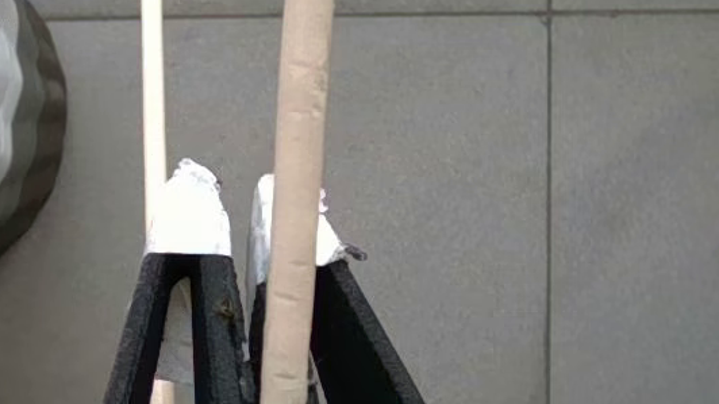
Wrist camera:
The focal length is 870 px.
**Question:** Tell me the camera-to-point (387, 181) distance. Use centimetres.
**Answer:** 69.2

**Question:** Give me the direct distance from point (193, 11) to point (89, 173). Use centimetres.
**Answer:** 14.8

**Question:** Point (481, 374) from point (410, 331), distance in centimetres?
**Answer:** 6.4

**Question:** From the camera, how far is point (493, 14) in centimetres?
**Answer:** 70.5

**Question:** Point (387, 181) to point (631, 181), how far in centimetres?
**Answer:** 18.2

